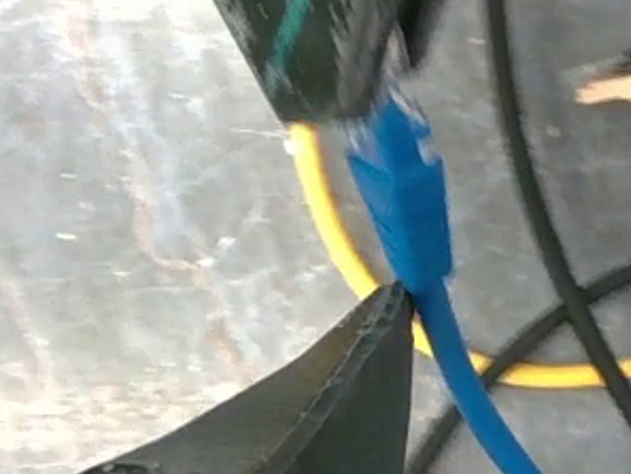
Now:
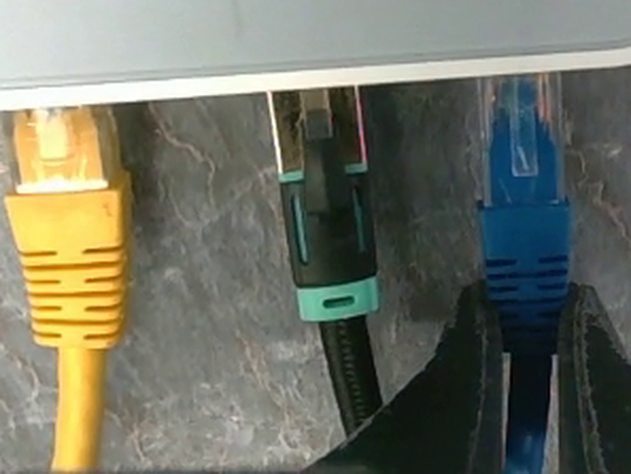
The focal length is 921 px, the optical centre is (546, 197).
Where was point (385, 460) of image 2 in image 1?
on the gripper
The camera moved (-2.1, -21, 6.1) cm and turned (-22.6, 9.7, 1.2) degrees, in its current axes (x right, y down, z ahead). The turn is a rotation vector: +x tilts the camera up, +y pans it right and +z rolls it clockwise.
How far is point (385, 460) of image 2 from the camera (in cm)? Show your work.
Same point in image 1: it moves with the camera, so can't triangulate
Depth by eye ≈ 7.9 cm
